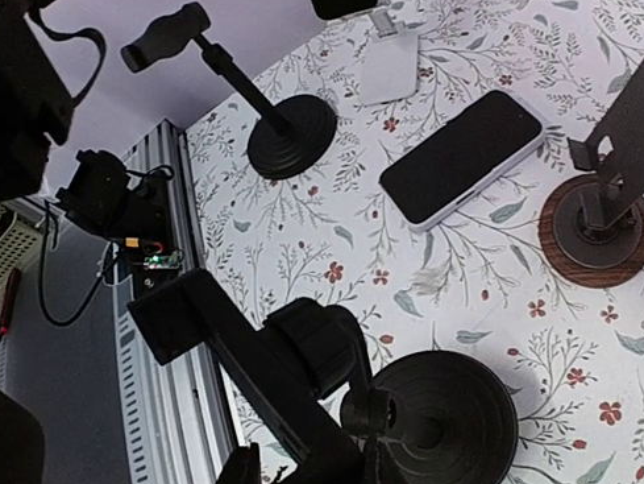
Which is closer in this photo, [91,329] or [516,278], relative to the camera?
[516,278]

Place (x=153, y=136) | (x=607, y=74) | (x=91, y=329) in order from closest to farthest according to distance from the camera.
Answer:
(x=607, y=74) → (x=91, y=329) → (x=153, y=136)

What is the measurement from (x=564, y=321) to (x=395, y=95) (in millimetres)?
284

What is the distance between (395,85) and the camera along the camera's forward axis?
458mm

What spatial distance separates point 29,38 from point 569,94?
411 millimetres

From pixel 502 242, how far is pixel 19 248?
0.831 m

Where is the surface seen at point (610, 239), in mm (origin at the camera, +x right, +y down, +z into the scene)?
(208, -1, 279)

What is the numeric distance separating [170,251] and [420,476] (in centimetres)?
38.3

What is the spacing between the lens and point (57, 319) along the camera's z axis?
603 mm

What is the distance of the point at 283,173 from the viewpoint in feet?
1.571

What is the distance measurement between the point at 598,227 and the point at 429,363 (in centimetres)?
13.9

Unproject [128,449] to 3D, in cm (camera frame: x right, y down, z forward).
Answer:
(-20.9, 22.8, 42.4)

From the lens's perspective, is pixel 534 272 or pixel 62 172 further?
pixel 62 172

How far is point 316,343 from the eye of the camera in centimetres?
10.7

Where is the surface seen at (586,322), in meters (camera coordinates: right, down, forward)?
(0.187, 0.057, 0.276)

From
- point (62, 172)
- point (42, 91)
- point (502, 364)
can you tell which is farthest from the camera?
point (62, 172)

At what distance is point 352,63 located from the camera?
51.6 centimetres

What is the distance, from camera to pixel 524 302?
12.05 inches

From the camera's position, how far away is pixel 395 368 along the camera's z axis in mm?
296

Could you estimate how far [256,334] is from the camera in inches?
4.14

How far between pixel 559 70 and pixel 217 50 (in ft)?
1.078

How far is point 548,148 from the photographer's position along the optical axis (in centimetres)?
34.7

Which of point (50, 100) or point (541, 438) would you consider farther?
point (541, 438)
